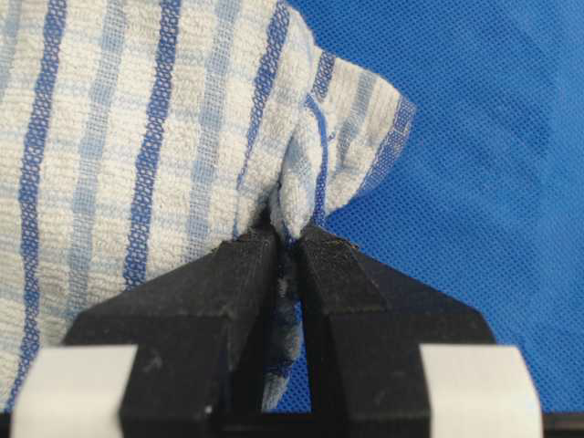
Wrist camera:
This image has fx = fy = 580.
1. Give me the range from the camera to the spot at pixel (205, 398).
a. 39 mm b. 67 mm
b. 67 mm
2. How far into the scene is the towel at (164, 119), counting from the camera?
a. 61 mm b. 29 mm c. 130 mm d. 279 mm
c. 130 mm
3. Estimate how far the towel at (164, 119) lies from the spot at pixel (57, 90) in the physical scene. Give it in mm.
24 mm
